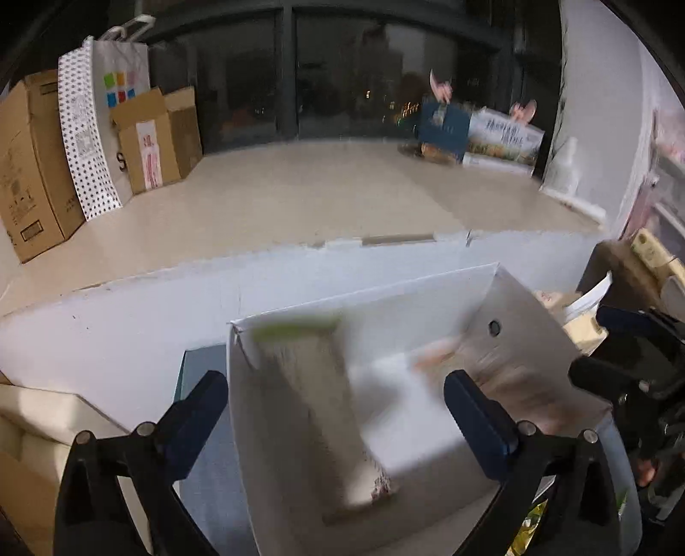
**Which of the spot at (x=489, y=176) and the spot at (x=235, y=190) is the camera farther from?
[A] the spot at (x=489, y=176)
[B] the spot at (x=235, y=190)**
A

